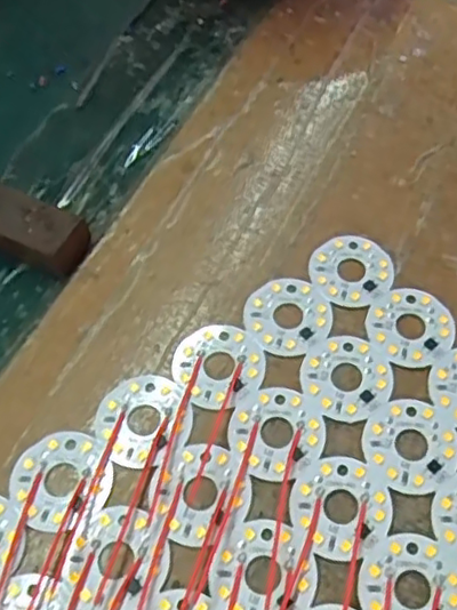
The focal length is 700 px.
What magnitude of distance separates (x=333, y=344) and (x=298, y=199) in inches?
2.59

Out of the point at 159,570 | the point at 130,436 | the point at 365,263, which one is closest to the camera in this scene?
the point at 159,570

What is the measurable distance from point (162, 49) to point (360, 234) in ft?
0.45

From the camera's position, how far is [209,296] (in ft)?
0.83

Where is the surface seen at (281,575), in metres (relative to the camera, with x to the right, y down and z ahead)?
(0.016, 0.079, 0.204)

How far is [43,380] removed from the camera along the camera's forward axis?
241 mm

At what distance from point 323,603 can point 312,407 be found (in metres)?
0.06

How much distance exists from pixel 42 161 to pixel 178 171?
0.06m

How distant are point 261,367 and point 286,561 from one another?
2.49 inches

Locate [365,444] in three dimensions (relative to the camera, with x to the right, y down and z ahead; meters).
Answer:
(0.044, 0.045, 0.223)

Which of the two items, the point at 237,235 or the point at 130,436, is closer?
the point at 130,436

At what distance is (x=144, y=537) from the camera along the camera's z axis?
0.695ft

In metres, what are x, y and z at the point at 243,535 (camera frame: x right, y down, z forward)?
(0.005, 0.069, 0.210)

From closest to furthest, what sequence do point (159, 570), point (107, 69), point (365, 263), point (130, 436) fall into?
point (159, 570)
point (130, 436)
point (365, 263)
point (107, 69)

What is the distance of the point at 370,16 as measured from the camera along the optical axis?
329mm

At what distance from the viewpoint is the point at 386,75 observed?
1.010 ft

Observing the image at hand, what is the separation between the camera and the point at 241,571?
205 mm

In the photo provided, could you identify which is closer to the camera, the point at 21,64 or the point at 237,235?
the point at 237,235

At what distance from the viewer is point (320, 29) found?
1.064 feet

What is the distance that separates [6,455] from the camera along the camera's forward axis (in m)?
0.23

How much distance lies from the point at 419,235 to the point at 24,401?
0.15m

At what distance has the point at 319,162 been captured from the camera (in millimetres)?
283

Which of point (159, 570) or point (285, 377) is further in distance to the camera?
point (285, 377)
